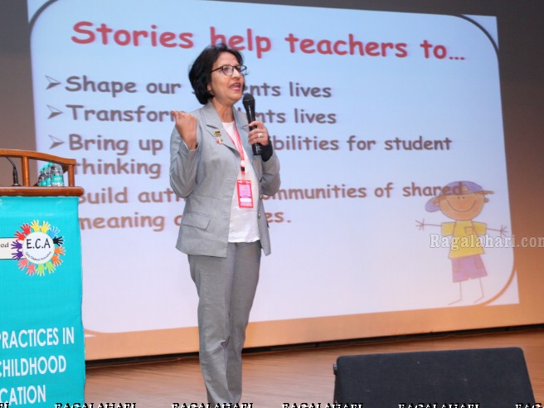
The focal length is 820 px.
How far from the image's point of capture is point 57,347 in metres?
2.60

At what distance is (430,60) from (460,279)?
1853 millimetres

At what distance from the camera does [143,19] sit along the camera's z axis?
19.8 ft

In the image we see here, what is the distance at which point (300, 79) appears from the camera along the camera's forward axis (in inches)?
254

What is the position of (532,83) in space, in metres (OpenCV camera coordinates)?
(2.36, -1.09, 7.66)

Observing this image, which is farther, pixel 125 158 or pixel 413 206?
pixel 413 206

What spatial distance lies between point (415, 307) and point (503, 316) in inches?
35.9

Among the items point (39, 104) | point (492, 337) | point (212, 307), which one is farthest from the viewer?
point (492, 337)

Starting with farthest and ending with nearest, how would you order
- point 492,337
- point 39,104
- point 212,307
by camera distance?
point 492,337
point 39,104
point 212,307

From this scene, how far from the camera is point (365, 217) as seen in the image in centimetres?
665

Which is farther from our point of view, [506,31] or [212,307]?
[506,31]

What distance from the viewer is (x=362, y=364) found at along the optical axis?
205cm

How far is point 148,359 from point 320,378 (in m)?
1.90

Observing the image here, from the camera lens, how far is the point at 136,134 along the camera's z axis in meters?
5.84

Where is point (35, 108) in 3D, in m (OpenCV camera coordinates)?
(-1.66, -0.67, 5.69)

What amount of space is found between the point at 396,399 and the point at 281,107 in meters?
4.47

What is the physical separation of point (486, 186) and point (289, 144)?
191 cm

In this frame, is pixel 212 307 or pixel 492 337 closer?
pixel 212 307

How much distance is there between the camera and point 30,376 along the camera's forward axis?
2541mm

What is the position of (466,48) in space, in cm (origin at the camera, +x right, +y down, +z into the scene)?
(167, -134, 724)

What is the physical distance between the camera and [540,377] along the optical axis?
4.13 meters

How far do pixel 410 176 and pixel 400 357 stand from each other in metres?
4.85

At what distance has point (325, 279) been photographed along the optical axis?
6.48m
